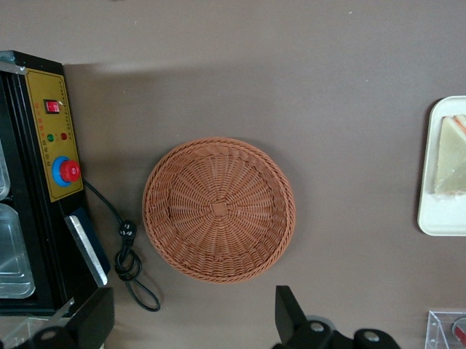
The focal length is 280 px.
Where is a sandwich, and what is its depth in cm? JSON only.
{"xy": [451, 155], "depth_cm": 52.2}
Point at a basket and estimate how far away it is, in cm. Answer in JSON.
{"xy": [218, 209], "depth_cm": 57.7}
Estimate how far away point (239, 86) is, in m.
0.536
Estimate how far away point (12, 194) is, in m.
0.495
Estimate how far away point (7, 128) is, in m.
0.449
